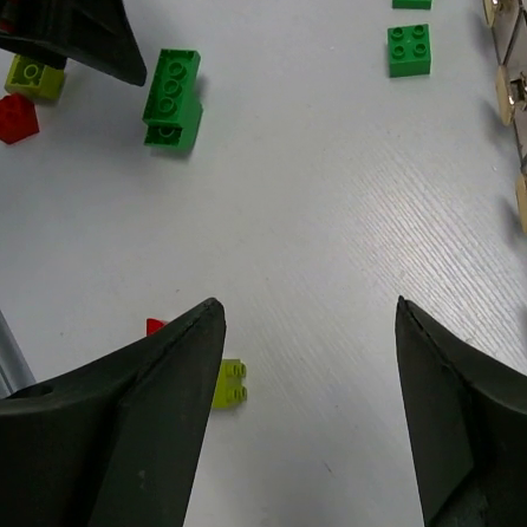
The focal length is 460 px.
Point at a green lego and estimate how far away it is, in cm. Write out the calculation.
Location: (408, 41)
Opposite edges: (406, 27), (410, 74)
Apparent span = sqrt((410 - 406)^2 + (74 - 27)^2) = 47 px
Physical span: about 3.5 cm
Depth = focal length * physical span / apparent span = 460 * 3.5 / 47 = 34.3 cm
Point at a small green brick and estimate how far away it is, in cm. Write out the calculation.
Location: (171, 106)
Opposite edges: (150, 86), (193, 89)
Apparent span = sqrt((193 - 150)^2 + (89 - 86)^2) = 43 px
Physical span: about 3.5 cm
Depth = focal length * physical span / apparent span = 460 * 3.5 / 43 = 37.4 cm
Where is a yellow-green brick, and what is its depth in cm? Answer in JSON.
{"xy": [33, 79], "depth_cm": 40.3}
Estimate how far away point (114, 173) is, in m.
0.390
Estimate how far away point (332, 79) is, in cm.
37.6
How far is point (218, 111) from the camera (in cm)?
38.7
